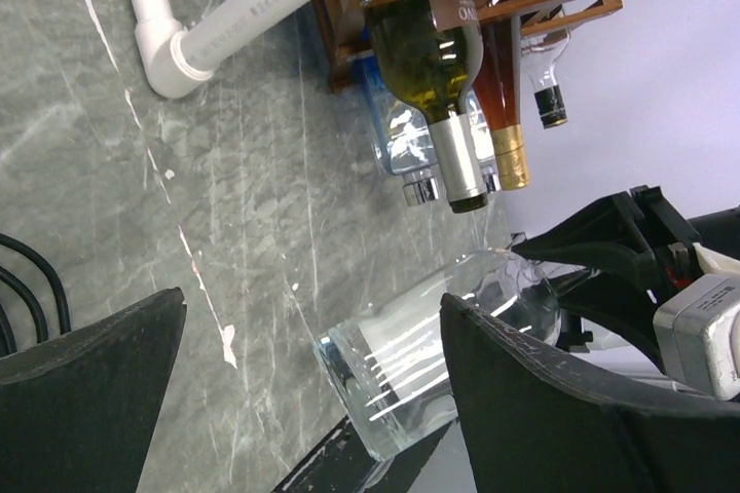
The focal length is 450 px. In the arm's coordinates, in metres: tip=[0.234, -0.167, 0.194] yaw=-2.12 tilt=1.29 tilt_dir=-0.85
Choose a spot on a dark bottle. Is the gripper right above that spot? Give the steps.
Dark bottle: at (429, 62)
Spot straight below the gripper: (103, 332)
Gap right in the image ~ 0.122 m
Gap up in the image ~ 0.178 m
Image right, in the arm's axes = (cos(yaw), sin(yaw)) = (cos(-2.12), sin(-2.12)) = (-0.522, -0.853)
Image up, in the arm's axes = (-sin(yaw), cos(yaw)) = (0.853, -0.522)
Move = gap right * image right + gap up * image up = 0.122 * (-0.522, -0.853) + 0.178 * (0.853, -0.522) = (0.088, -0.197) m
New position = tip + move = (0.234, -0.167) + (0.088, -0.197) = (0.322, -0.364) m
Length of the move = sqrt(0.088**2 + (-0.197)**2) = 0.216 m
Lined up (within 0.02 m)? 0.216 >= 0.02, so no
